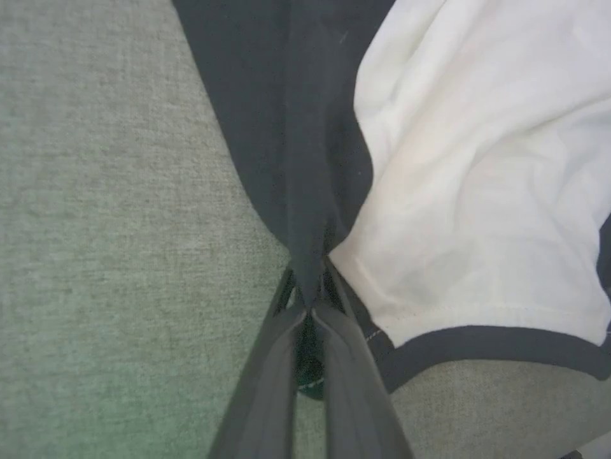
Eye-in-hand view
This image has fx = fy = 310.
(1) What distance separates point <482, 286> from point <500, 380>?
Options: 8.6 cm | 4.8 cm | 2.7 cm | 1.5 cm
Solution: 4.8 cm
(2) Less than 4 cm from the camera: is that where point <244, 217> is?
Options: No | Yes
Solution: No
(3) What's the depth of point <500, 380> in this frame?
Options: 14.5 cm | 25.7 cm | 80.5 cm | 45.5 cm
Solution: 14.5 cm
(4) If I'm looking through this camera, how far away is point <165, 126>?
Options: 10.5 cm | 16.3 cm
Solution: 10.5 cm
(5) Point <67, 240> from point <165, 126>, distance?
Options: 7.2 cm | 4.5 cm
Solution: 4.5 cm
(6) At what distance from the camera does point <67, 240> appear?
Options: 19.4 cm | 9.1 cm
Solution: 9.1 cm
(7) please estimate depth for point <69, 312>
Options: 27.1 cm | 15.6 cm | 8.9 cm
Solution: 8.9 cm
